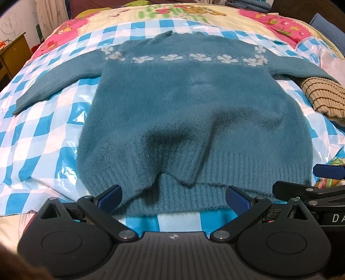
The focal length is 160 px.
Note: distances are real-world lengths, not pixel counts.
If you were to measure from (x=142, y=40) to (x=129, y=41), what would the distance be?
3.8 cm

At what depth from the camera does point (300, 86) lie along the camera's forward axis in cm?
33.9

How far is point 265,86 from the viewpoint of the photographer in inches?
11.87

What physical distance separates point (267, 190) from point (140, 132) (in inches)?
7.32

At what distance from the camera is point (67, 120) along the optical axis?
0.255 meters

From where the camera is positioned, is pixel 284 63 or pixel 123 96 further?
pixel 284 63

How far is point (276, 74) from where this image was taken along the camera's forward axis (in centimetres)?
34.5

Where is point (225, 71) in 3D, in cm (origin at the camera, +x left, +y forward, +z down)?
(-11.8, 32.4, -17.9)

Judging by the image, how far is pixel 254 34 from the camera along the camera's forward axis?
52.7 cm

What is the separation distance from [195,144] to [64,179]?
193 mm

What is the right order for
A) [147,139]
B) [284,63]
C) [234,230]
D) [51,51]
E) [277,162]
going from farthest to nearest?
[51,51] → [284,63] → [277,162] → [147,139] → [234,230]

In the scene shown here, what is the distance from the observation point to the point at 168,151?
19.2 cm

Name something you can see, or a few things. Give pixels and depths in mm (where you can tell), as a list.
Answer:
- blue-and-white checked plastic sheet (41, 129): 256 mm
- teal knit sweater (190, 103)

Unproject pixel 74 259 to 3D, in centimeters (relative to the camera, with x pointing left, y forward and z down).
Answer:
(3.5, 3.8, 3.8)

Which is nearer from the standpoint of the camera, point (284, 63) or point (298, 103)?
point (298, 103)

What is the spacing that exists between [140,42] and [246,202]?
49.1 centimetres

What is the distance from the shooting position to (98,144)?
207 mm

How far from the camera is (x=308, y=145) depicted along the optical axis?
0.210 metres
